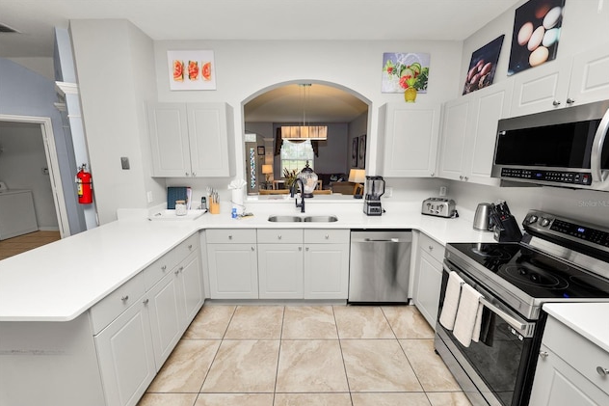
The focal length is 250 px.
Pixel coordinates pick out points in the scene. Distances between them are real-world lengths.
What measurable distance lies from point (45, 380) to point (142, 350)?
0.42 meters

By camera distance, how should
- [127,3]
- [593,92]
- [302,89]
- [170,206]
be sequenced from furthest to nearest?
[302,89]
[170,206]
[127,3]
[593,92]

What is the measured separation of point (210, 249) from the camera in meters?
2.49

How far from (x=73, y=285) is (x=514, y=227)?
9.28 ft

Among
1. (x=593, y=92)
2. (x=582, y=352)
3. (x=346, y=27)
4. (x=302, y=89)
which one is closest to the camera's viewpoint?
(x=582, y=352)

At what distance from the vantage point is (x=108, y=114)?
243cm

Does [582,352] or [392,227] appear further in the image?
[392,227]

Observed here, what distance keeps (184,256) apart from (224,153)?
3.61ft

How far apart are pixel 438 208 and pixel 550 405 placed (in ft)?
6.09

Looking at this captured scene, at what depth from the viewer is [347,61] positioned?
9.10 feet

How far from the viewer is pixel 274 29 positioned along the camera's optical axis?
248 cm

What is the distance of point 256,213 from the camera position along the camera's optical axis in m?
3.02

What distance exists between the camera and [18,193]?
4776 millimetres

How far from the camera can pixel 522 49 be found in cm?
203

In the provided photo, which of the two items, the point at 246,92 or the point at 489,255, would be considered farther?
the point at 246,92

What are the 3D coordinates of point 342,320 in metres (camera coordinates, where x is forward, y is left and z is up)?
(2.43, -0.36, -1.12)

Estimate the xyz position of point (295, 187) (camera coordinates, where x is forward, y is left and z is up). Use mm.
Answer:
(3110, 111, 188)

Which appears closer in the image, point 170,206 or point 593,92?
point 593,92

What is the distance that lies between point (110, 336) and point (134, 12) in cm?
251

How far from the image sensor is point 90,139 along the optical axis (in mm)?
2471

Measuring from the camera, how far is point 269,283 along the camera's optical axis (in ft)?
8.40

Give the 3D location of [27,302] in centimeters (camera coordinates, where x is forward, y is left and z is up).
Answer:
(114, 124, -44)

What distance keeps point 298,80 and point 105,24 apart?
5.98 feet
